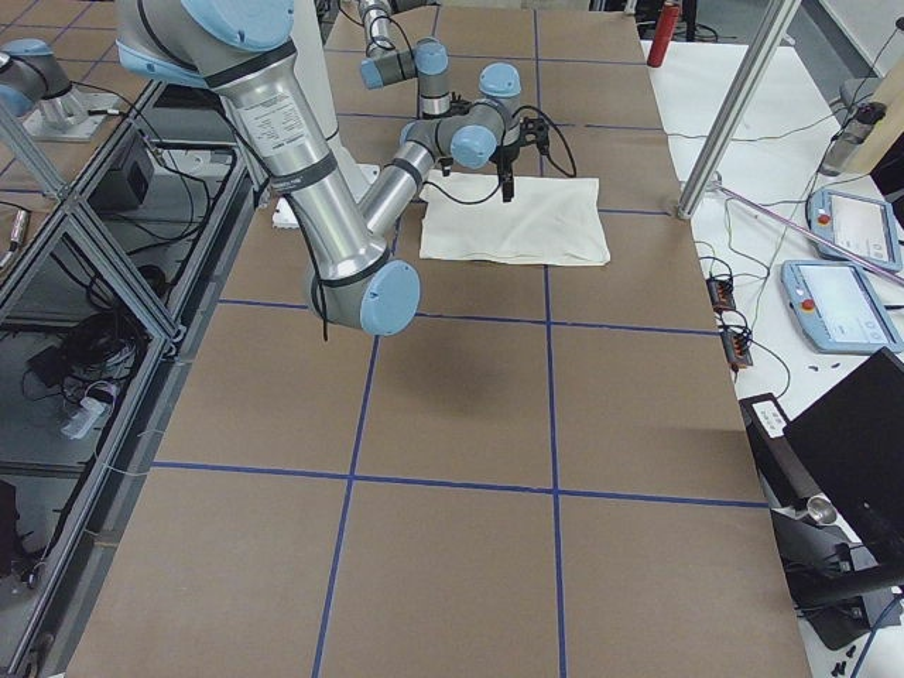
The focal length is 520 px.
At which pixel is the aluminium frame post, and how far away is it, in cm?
(743, 96), 113.4 cm
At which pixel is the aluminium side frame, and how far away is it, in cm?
(113, 278), 177.8 cm
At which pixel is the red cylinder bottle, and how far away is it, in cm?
(668, 20), 196.0 cm
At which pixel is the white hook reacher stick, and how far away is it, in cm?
(718, 182), 165.8 cm
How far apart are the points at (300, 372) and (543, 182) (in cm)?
86.5
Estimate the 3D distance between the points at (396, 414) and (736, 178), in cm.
137.8
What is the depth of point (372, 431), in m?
1.075
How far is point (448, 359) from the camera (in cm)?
117.3
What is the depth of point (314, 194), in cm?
69.3
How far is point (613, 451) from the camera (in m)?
1.054
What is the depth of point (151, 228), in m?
2.428
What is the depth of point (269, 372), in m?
1.154
